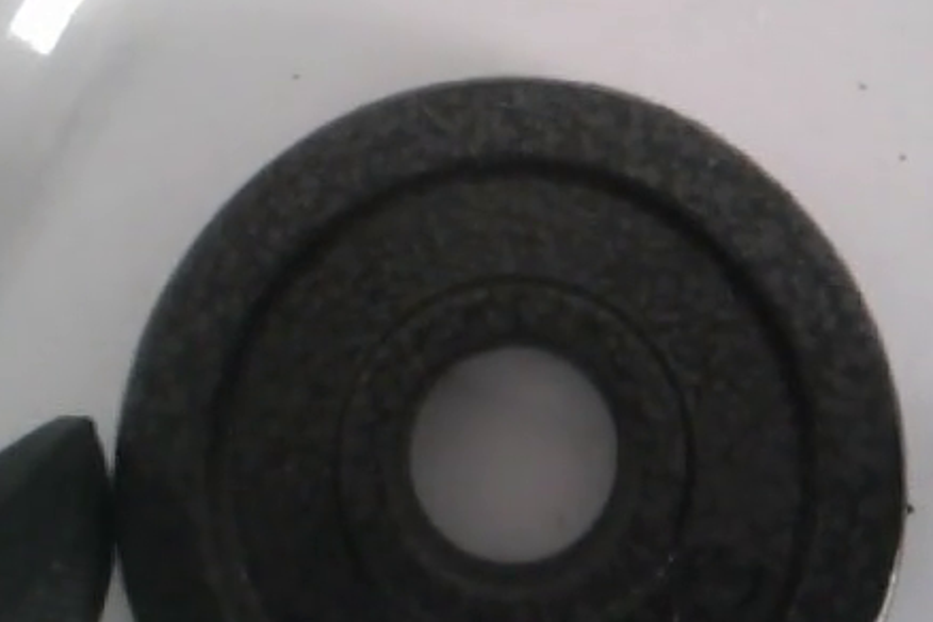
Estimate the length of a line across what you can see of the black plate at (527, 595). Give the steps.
Real size ≈ 8.4 cm
Opposite edges: (120, 420), (899, 420)
Size in pixels = 899 − 120 = 779 px
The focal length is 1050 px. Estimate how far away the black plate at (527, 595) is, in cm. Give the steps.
Distance = focal length × real size ÷ size in pixels = 1050 × 8.4 ÷ 779 = 11.3 cm
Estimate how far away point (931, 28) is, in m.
0.148
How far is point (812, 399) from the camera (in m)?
0.115
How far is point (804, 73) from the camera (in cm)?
14.6
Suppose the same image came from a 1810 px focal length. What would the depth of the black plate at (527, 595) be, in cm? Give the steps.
Distance = focal length × real size ÷ size in pixels = 1810 × 8.4 ÷ 779 = 19.5 cm
